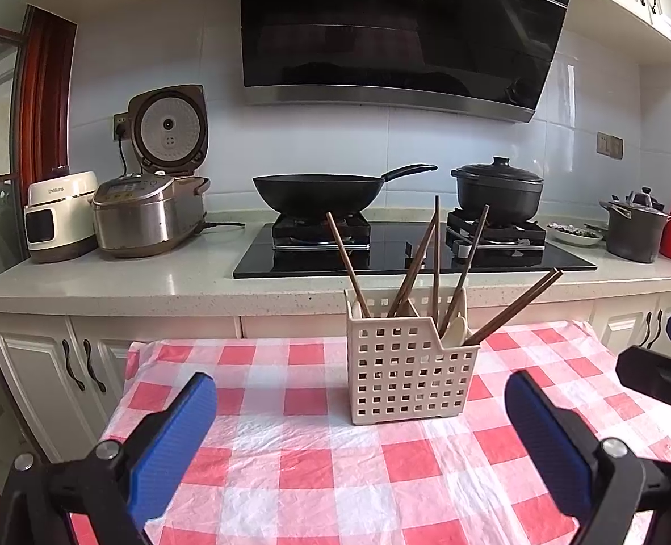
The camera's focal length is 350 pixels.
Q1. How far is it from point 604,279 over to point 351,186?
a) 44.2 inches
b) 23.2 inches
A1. b

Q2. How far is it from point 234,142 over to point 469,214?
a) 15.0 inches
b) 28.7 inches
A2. b

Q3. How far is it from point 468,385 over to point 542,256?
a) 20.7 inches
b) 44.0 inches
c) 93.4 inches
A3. a

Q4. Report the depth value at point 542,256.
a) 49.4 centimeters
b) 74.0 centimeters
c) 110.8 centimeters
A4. b

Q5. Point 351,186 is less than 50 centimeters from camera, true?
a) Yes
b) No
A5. b

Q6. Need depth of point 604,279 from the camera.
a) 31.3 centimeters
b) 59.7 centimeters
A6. b

